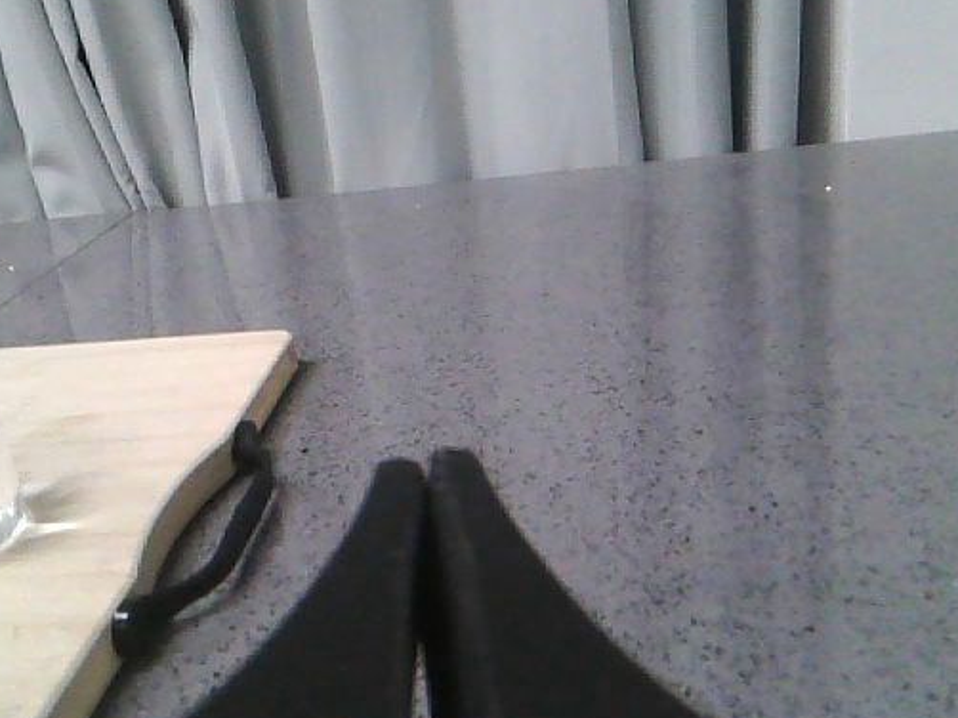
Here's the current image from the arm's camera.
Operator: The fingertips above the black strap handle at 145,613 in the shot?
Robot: Yes.
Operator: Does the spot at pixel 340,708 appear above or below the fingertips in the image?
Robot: The spot at pixel 340,708 appears below the fingertips in the image.
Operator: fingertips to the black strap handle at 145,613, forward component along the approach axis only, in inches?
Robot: 4.3 inches forward.
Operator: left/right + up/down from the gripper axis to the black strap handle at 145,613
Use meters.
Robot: The gripper should go 0.078 meters to the left and 0.108 meters down.
